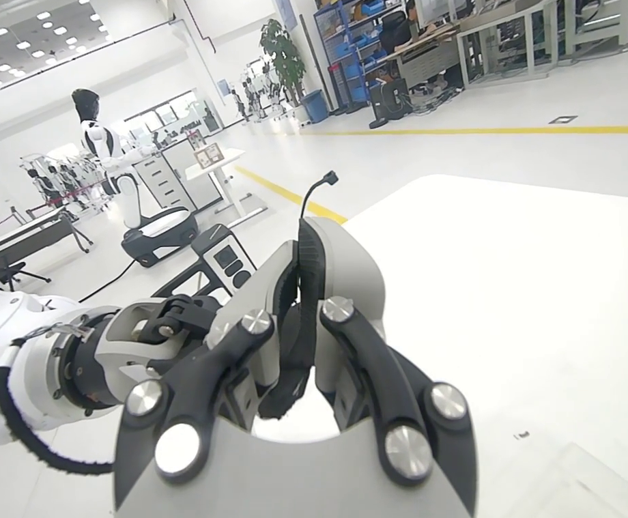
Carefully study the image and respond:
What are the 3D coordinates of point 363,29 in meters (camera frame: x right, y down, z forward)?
(0.665, -3.134, 3.911)

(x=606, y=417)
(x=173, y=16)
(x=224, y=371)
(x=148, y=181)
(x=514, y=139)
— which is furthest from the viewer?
(x=173, y=16)

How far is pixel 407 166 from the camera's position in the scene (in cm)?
244.1

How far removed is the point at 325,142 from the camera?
12.781ft

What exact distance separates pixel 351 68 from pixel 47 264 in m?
4.955

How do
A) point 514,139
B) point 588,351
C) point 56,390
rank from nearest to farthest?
point 56,390 → point 588,351 → point 514,139

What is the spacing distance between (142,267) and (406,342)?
2.995m

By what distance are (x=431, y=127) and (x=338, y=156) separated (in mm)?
962

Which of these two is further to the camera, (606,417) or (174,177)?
(174,177)

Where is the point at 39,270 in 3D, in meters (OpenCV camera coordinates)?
(-3.566, 0.135, 3.771)

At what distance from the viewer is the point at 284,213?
255.7 cm

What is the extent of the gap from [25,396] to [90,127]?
9.200ft

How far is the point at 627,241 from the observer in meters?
0.392

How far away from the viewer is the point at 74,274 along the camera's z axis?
3.430 meters

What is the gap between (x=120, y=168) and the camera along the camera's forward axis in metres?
2.461

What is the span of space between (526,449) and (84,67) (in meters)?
7.209

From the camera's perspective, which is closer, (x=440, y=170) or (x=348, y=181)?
(x=440, y=170)

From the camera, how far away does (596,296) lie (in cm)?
35.4

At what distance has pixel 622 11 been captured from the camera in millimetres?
2685

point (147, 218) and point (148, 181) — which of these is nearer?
point (147, 218)

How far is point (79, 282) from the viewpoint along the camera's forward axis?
312.8 cm

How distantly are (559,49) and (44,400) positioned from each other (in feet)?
15.240

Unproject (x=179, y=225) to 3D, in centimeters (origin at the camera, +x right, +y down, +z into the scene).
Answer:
(-123.2, -31.8, 269.6)
